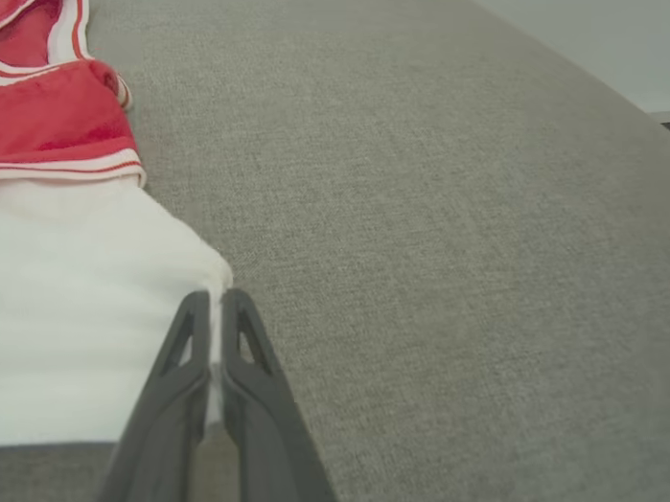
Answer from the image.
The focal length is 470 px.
- What's the depth to point (647, 79)?
- 34.3 inches.
- What's the depth to point (514, 119)?
- 9.8 inches.
- Taking point (28, 105) as the closer one, how much farther is point (585, 170)?
- 1.9 inches.
- Camera distance of point (441, 445)?
- 5.1 inches.
- Let me check the distance from point (635, 354) to point (441, 445).
- 2.9 inches.
